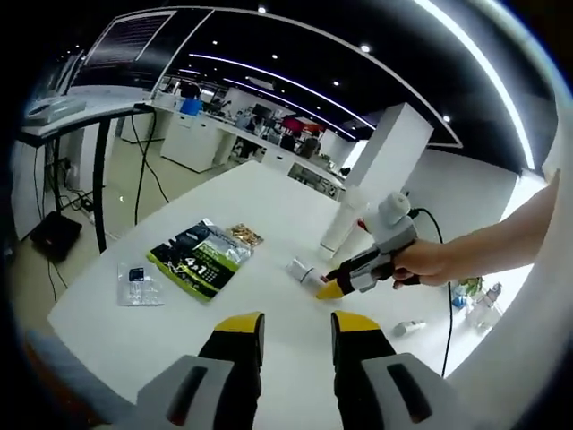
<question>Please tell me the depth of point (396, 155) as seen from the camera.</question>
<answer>Somewhere near 247 cm.</answer>
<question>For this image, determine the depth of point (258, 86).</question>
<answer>Roughly 463 cm.</answer>
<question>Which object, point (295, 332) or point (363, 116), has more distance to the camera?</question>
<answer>It would be point (363, 116).</answer>
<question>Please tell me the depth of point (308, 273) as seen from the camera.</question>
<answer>Roughly 33 cm from the viewpoint.</answer>
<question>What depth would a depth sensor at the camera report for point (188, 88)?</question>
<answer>Somewhere near 331 cm.</answer>
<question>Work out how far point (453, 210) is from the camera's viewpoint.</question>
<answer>215 cm, roughly.</answer>
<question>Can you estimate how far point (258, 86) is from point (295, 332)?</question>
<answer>My estimate is 640 cm.</answer>
